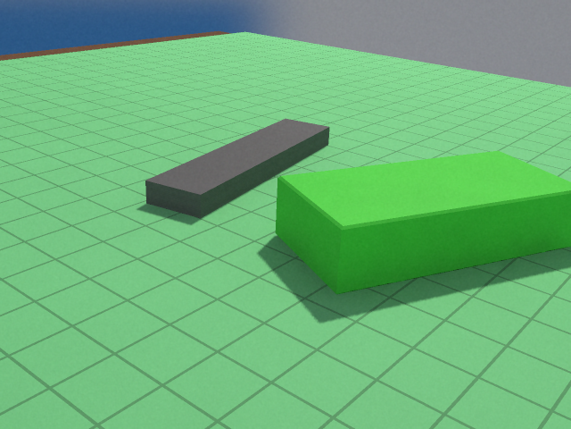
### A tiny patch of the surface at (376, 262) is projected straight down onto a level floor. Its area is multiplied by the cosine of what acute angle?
90°

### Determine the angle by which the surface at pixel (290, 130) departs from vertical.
90°

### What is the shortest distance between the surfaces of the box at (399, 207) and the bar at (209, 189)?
3.1 centimetres

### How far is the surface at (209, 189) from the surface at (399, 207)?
7.9 centimetres

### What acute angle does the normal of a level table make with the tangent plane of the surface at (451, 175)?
90°

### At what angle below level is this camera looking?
23°

